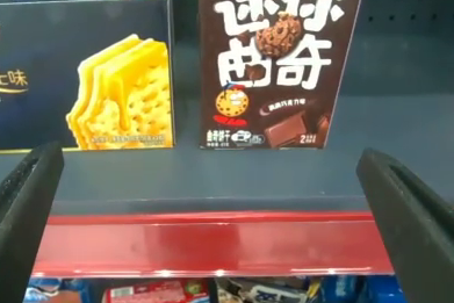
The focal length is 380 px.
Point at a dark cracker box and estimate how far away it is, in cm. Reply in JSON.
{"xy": [41, 71], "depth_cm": 24.1}
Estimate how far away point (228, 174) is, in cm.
25.8
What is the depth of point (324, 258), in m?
0.24
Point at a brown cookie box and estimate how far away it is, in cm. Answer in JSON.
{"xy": [279, 53], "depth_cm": 22.9}
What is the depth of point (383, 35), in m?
0.45
